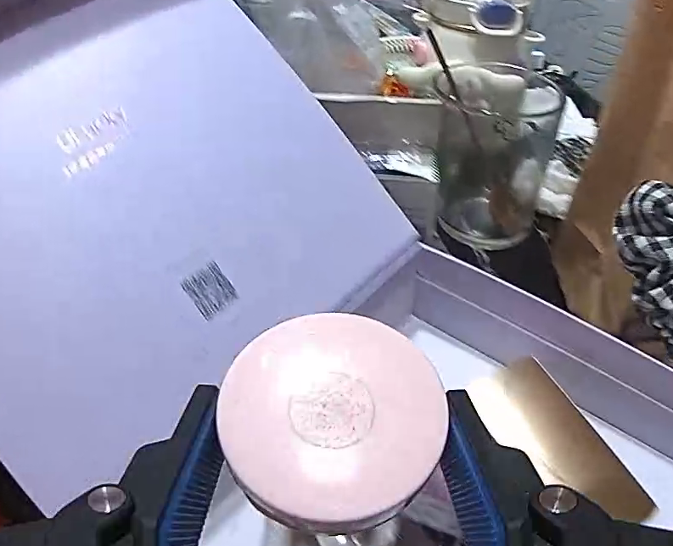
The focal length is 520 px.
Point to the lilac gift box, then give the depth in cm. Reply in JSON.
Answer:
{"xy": [625, 375], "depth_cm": 22.5}

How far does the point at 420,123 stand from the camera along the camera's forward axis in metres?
0.305

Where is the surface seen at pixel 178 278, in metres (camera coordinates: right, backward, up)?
(-0.065, -0.209, -0.002)

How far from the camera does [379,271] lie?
0.258 m

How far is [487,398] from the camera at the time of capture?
0.732 feet

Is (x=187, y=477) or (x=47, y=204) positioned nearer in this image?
(x=187, y=477)

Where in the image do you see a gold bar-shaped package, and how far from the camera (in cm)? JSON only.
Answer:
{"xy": [574, 446], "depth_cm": 20.2}

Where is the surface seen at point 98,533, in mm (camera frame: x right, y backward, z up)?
(-36, -67, -40)

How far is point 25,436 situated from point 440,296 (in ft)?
0.710

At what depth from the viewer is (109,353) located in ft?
0.616

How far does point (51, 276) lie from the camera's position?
18.3 centimetres

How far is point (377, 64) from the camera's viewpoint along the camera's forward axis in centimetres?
35.6

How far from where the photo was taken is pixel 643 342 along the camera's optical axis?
25.0 cm

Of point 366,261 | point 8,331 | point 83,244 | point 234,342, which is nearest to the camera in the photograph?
point 8,331

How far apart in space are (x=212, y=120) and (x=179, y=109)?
0.017 meters

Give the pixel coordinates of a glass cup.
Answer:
[490,165]

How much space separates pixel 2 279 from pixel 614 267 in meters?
0.286

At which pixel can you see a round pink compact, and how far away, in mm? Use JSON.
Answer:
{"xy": [332, 424], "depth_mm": 103}

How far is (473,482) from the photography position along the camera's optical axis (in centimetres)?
8.8

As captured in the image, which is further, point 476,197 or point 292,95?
point 476,197

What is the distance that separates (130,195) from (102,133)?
0.033 m
